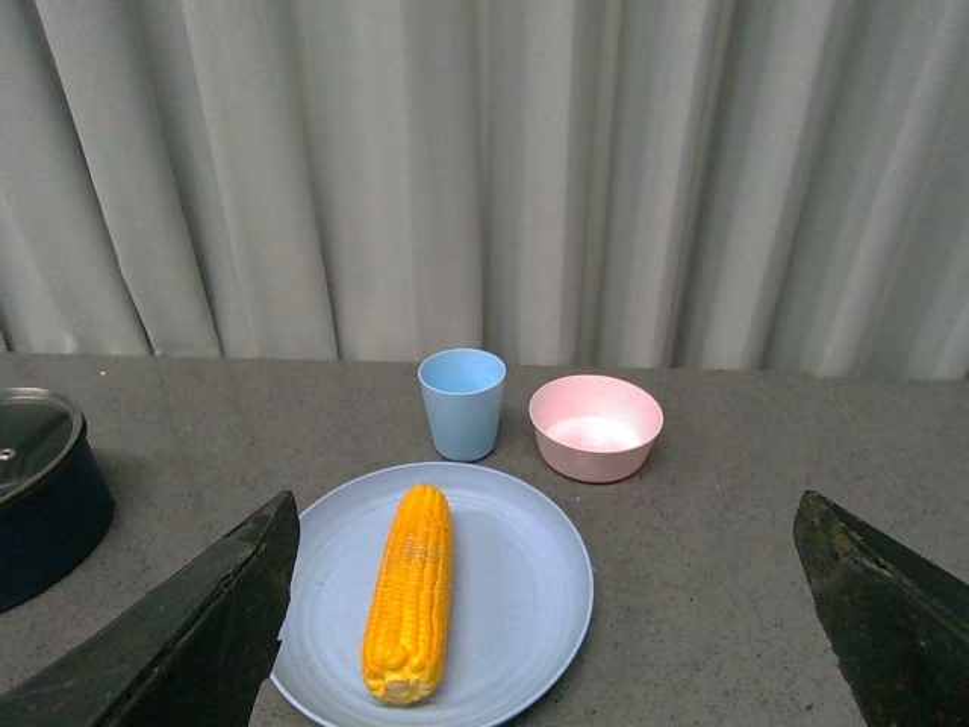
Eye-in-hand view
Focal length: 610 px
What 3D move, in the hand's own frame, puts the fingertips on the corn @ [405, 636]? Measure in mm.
left 54 mm, then down 232 mm, then forward 144 mm
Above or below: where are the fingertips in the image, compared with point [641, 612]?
above
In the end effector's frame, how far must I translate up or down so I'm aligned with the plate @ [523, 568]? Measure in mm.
down 276 mm
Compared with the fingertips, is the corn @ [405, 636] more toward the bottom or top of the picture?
bottom
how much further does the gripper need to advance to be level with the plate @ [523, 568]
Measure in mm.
233 mm
